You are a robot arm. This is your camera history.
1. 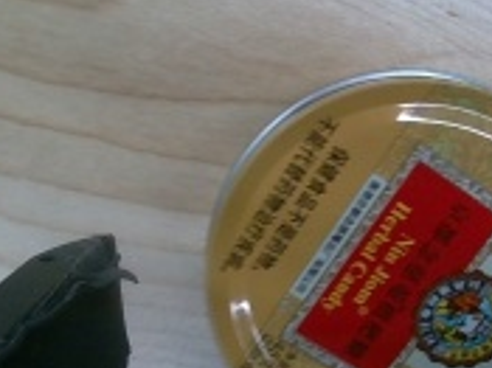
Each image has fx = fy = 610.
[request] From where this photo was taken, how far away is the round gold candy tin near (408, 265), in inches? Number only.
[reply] 3.9
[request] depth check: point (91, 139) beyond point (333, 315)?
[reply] Yes
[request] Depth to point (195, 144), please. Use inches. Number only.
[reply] 4.8
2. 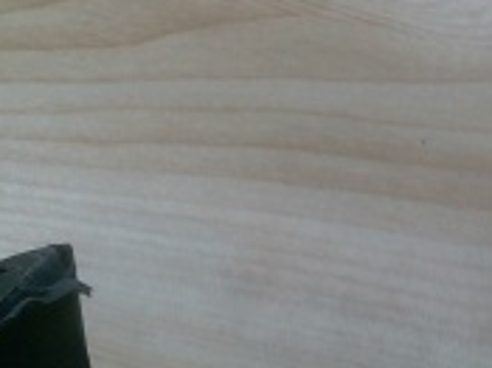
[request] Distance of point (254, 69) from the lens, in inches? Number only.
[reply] 6.7
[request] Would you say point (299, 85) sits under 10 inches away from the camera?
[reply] Yes
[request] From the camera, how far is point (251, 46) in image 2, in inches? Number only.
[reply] 6.8
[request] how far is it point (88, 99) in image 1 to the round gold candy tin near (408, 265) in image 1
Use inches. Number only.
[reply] 2.7
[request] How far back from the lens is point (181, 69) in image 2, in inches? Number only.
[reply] 6.8
